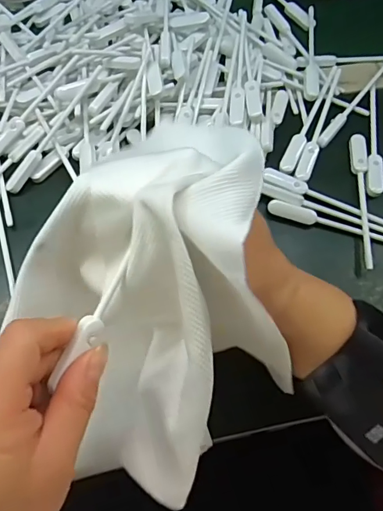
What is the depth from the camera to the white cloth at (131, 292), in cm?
26.5
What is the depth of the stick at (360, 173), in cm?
40.8
